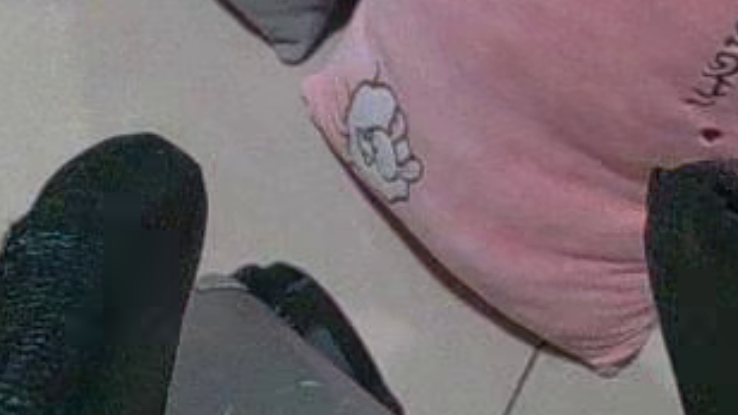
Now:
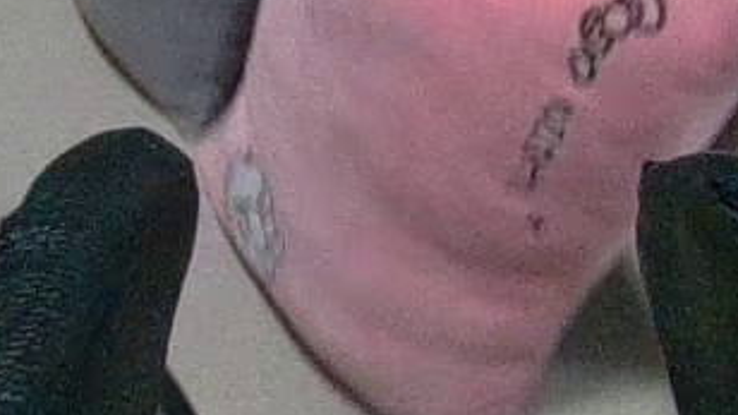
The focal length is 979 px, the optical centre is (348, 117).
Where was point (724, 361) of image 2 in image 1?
on the gripper
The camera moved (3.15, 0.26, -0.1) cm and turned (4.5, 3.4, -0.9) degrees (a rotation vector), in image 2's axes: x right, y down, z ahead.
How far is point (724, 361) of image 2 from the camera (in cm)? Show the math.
Match in image 1: it moves with the camera, so can't triangulate
Estimated depth ~ 8.3 cm
